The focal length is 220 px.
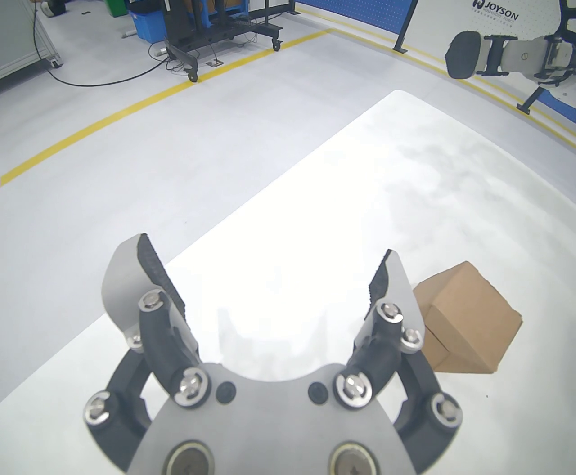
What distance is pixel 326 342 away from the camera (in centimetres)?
24.9

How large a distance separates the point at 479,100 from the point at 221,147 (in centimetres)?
247.1

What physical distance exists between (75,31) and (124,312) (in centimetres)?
410.9

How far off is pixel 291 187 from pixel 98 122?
173.7 centimetres

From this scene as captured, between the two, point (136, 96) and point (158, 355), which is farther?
point (136, 96)

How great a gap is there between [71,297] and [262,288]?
993mm

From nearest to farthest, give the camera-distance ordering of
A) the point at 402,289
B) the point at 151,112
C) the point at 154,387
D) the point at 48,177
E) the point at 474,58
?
the point at 402,289, the point at 154,387, the point at 474,58, the point at 48,177, the point at 151,112

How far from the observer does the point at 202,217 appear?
3.433ft

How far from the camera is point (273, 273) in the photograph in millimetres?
285

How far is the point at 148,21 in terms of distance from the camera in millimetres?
1846

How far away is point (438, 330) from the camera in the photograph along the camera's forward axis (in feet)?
0.689

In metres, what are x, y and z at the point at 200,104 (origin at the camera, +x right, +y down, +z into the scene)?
(-0.533, -0.985, 1.511)

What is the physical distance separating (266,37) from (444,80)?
1880mm

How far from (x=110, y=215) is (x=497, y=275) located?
4.478ft

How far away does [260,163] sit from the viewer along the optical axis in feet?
4.113

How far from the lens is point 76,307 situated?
0.808 meters

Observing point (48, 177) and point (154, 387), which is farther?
point (48, 177)

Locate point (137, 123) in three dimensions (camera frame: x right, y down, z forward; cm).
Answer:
(-91.5, -78.4, 137.6)

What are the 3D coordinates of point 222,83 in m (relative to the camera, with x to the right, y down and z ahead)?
(-0.413, -1.247, 1.659)

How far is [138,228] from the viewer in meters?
0.996

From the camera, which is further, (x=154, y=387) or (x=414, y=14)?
(x=414, y=14)

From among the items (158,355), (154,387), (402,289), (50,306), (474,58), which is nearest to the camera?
(158,355)

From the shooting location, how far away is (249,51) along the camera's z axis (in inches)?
78.07
